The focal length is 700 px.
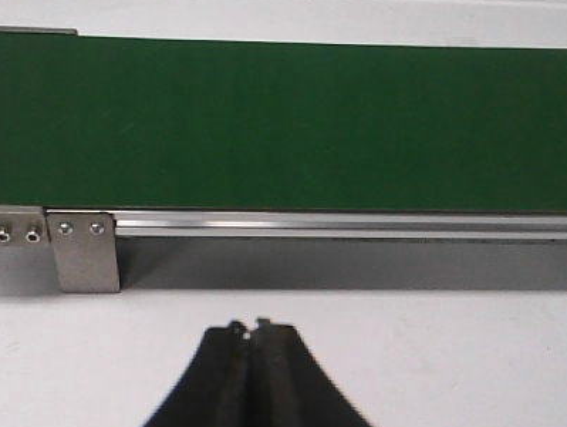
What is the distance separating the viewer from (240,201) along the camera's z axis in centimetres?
36.4

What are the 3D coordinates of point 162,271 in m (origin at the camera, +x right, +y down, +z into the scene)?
(-0.072, 0.035, 0.414)

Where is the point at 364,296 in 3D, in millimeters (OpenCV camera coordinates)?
(48, 50, 419)

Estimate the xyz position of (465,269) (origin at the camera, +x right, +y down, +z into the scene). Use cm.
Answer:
(11.3, 3.5, 44.1)

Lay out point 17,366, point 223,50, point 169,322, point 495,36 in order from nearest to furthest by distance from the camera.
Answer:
point 17,366 → point 169,322 → point 223,50 → point 495,36

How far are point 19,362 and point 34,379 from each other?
0.014 meters

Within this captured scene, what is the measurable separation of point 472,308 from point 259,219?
148 mm

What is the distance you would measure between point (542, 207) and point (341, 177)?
0.355 feet

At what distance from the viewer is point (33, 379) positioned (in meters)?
0.359

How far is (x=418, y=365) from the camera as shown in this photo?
1.286ft

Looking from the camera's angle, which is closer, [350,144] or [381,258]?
[350,144]

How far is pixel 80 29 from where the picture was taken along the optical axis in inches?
22.10

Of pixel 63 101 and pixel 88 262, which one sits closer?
pixel 88 262

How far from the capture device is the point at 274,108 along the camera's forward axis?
41.7 centimetres

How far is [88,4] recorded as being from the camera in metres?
0.585

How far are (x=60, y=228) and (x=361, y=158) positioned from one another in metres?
0.169

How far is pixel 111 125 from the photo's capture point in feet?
1.289

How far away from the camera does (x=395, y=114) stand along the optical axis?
42.6 centimetres

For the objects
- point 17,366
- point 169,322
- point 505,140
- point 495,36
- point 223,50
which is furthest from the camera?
point 495,36

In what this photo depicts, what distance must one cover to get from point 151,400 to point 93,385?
0.104 ft

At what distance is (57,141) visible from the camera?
379 millimetres

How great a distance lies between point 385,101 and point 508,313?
14.6 centimetres

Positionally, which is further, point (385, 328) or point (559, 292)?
point (559, 292)
